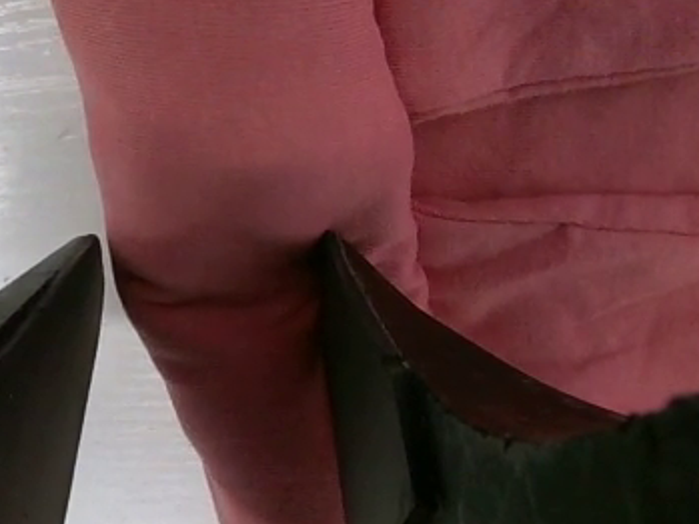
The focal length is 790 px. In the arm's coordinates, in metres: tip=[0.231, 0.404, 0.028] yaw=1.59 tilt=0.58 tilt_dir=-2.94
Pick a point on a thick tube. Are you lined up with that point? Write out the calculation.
Thick tube: pixel (221, 91)
Where the gripper would land: (208, 261)
Offset right in the image ≈ 0.004 m
Offset up in the image ≈ 0.034 m
Image right, in the arm's axes = (cos(yaw), sin(yaw)) = (cos(1.59), sin(1.59)) = (-0.019, 1.000)
Image up, in the arm's axes = (-sin(yaw), cos(yaw)) = (-1.000, -0.019)
Move = offset right * image right + offset up * image up = 0.004 * (-0.019, 1.000) + 0.034 * (-1.000, -0.019) = (-0.034, 0.003) m
New position = tip + move = (0.231, 0.404) + (-0.034, 0.003) = (0.197, 0.407) m
Length of the move = sqrt((-0.034)^2 + 0.003^2) = 0.034 m
Lined up (within 0.02 m)? 0.034 >= 0.02, so no
